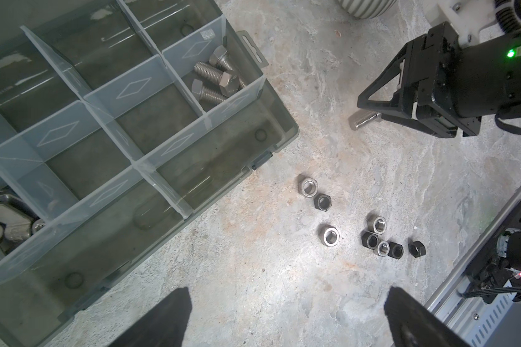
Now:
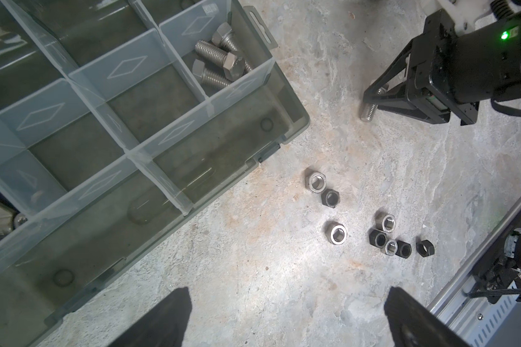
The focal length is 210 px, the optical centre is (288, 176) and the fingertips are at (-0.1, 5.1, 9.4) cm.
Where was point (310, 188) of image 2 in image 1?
[303, 193]
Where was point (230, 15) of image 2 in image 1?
[225, 39]
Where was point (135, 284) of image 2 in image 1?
[140, 286]
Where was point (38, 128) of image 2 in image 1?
[55, 143]
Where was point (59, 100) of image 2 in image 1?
[75, 119]
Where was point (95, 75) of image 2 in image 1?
[105, 96]
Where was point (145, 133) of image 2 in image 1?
[149, 146]
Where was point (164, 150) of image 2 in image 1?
[167, 160]
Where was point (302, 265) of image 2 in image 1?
[297, 266]
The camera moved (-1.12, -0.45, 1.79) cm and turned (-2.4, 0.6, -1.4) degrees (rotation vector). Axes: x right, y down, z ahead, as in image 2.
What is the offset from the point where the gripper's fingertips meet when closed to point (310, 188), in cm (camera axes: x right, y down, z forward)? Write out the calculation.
Match in image 1: (303, 193)
Lens distortion: small, but non-square pixels can throw off triangulation
Depth ≈ 26.3 cm
Right of the camera = (x − centre x) × depth / focal length = (310 − 288) × 26.3 / 210 = 2.8 cm
Down from the camera = (y − centre y) × depth / focal length = (188 − 176) × 26.3 / 210 = 1.5 cm
Offset = (right, down, depth) − fingertips = (2.8, 1.5, 26.3) − (-0.1, 5.1, 9.4) = (2.9, -3.6, 16.9) cm
Between the fingers? no
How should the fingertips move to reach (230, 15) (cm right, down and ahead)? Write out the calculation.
Match in image 1: (225, 39)
Lens distortion: small
Without the rotation = (225, 39) rotated by (2.4, -0.6, 1.4) degrees = (224, 24)
Disparity in y = 24 − 15 = 9 px, too small to triangulate
Depth ≈ 20.9 cm
Right of the camera ≈ -5.7 cm
Down from the camera ≈ -15.0 cm
Offset = (right, down, depth) − fingertips = (-5.7, -15.0, 20.9) − (-0.1, 5.1, 9.4) = (-5.6, -20.1, 11.5) cm
Between the fingers? no
